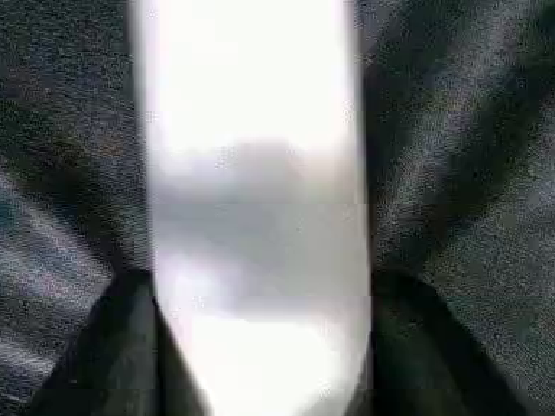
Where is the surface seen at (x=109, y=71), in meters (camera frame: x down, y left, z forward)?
(-0.024, 0.030, 0.103)

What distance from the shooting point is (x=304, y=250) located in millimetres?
88

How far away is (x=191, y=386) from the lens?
8.8 cm

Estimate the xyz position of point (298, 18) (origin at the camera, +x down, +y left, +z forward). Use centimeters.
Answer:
(-2.8, -0.3, 9.0)

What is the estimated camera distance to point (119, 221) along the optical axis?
0.099 metres

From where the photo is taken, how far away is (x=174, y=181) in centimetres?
8.9

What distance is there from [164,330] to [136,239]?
0.057 feet

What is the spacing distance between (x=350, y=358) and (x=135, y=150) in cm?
5.1

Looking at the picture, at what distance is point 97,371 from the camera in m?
0.072

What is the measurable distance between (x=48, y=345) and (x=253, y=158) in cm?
4.9

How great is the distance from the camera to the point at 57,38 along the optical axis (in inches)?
4.08

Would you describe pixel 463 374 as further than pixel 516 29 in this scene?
No

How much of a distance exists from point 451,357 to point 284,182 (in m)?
0.034

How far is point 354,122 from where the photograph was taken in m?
0.093

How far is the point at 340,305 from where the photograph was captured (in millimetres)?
90

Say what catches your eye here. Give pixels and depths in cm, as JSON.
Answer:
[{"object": "leg", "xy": [250, 194], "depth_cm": 8.7}]
